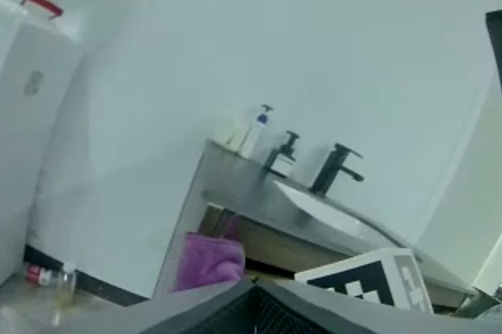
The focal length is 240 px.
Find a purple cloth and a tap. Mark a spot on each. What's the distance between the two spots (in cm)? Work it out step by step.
Purple cloth: at (209, 260), depth: about 23.6 cm
Tap: at (337, 159), depth: about 76.6 cm
Difference in the image plane: about 34.8 cm
Depth difference = 76.6 - 23.6 = 53.0 cm
Straight-line distance = sqrt(difference in the image plane^2 + depth difference^2) = sqrt(34.8^2 + 53.0^2) = 63.4 cm
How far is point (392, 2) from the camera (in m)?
0.742
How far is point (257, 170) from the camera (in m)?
0.627
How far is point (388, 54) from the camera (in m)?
0.784
